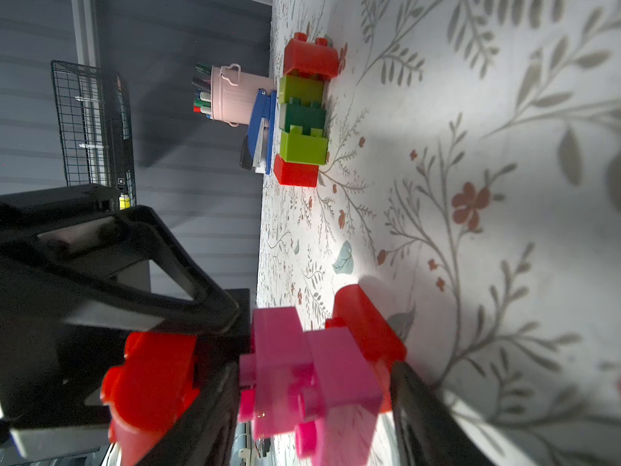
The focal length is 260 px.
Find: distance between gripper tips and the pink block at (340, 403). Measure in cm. About 1.7 centimeters from the pink block at (340, 403).
